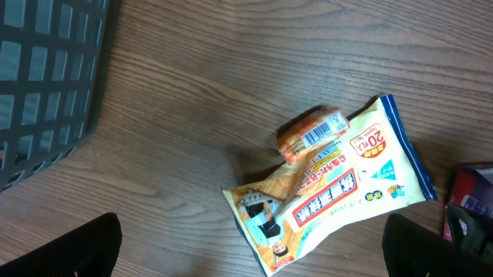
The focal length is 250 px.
[request] How far must the jaws travel forward to reach the level of the packet located at x=358, y=179? Answer in cm.
[reply] 16.7
[request] Does the end effector need a leftward or rightward shift to align with the packet located at x=358, y=179?
[reply] right
